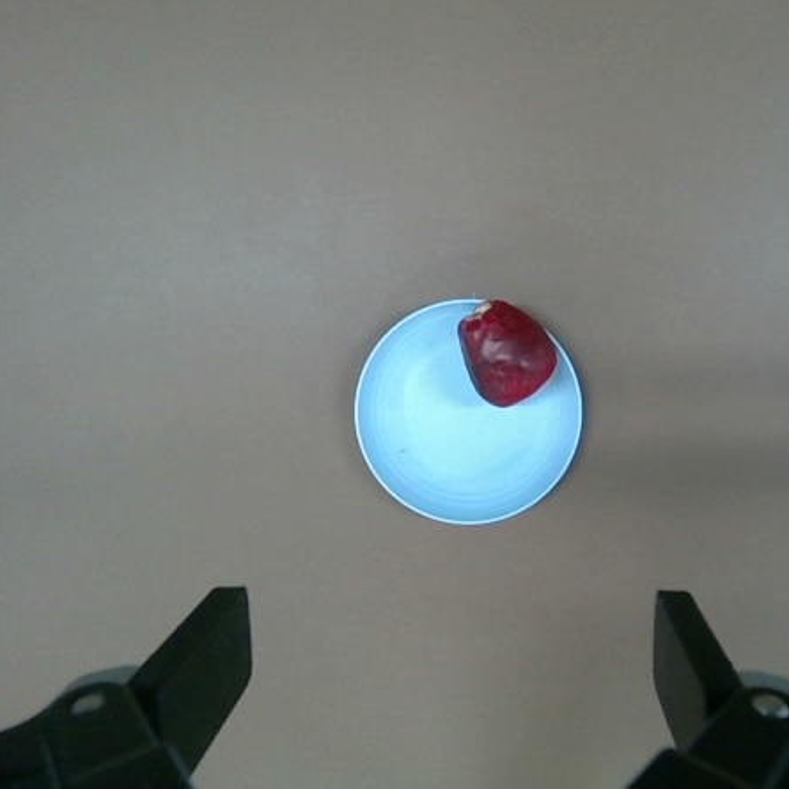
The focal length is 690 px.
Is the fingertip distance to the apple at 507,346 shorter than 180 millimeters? No
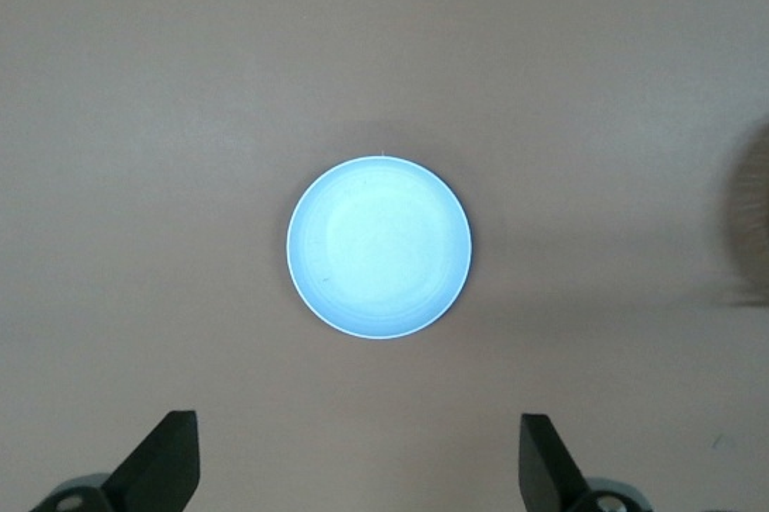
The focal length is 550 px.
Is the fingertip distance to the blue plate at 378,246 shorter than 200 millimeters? No
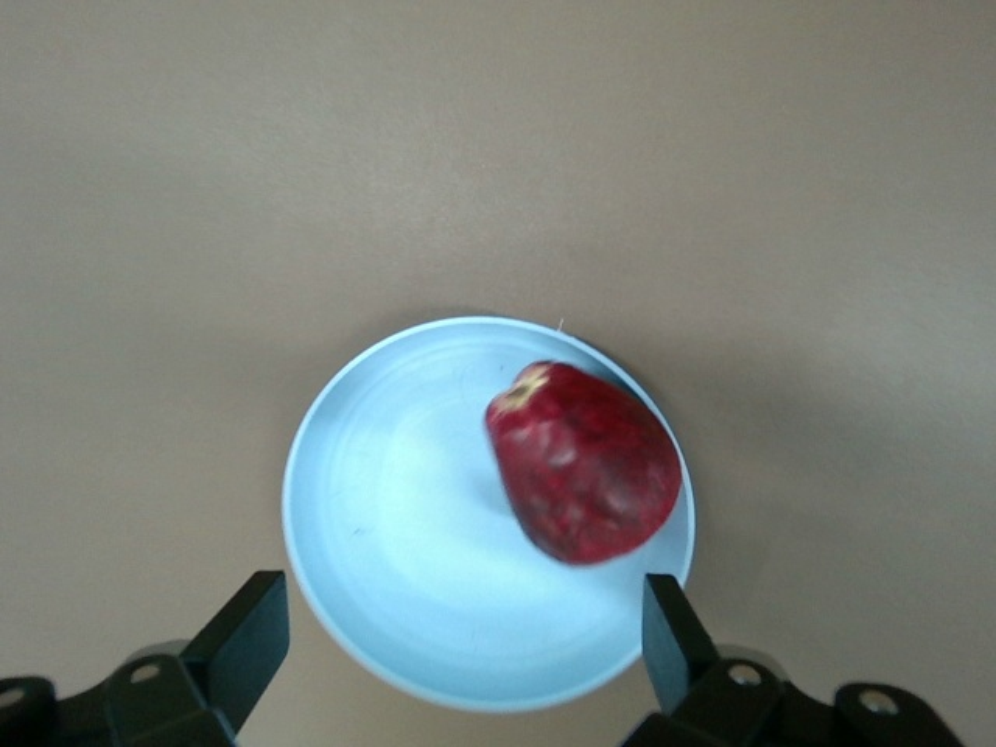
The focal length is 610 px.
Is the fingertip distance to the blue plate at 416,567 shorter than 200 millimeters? Yes
